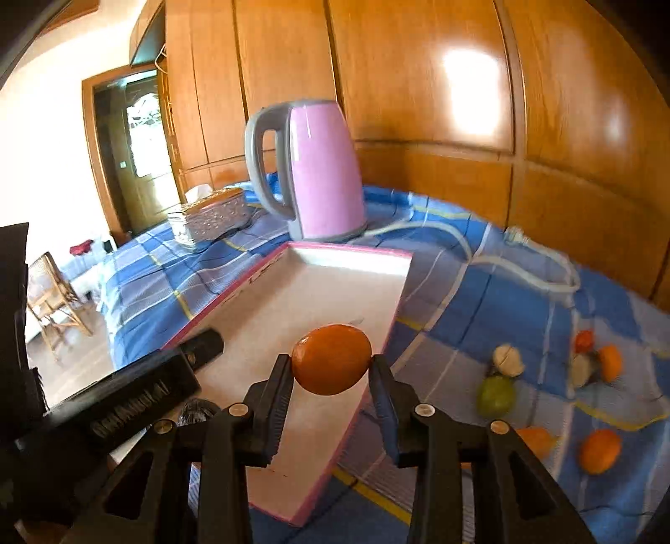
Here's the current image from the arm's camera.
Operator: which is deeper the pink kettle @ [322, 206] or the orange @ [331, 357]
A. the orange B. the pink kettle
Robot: B
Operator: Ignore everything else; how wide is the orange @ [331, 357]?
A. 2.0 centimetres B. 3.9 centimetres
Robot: B
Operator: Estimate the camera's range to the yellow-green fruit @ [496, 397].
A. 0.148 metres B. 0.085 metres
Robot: A
